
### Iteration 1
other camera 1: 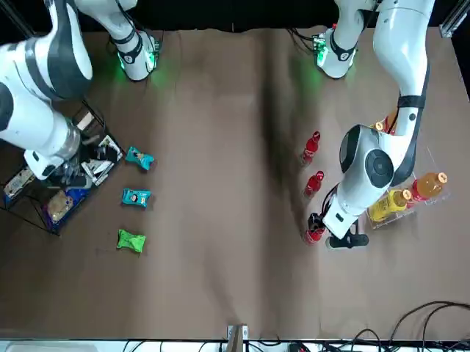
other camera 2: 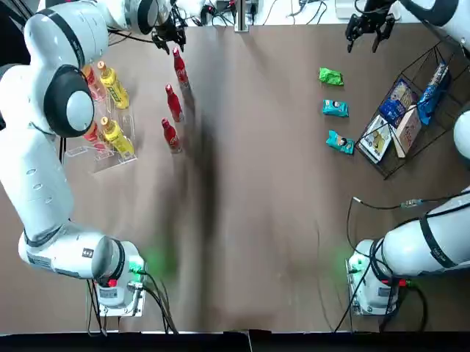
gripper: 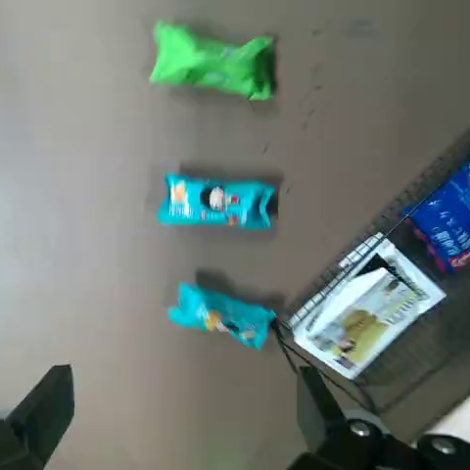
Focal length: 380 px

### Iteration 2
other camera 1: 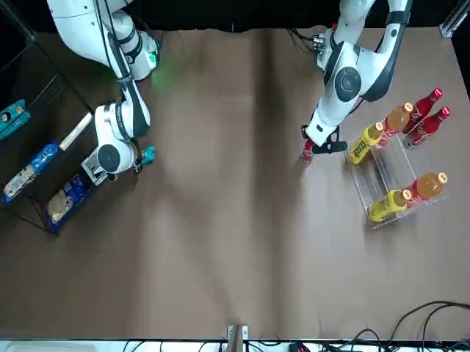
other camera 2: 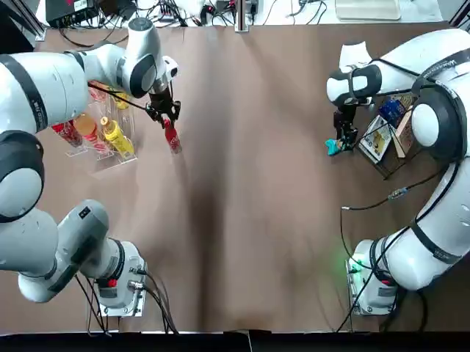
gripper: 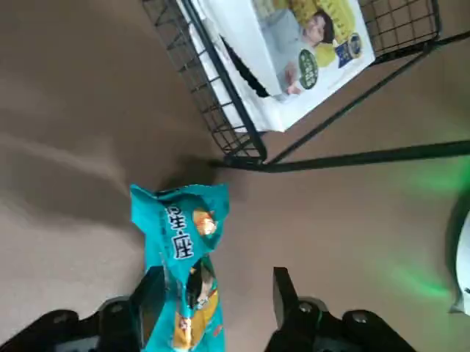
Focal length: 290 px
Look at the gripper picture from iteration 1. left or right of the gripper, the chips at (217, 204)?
right

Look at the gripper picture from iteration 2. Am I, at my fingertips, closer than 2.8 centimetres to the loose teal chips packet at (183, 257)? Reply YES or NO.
NO

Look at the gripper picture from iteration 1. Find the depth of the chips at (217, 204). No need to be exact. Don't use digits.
forty-two centimetres

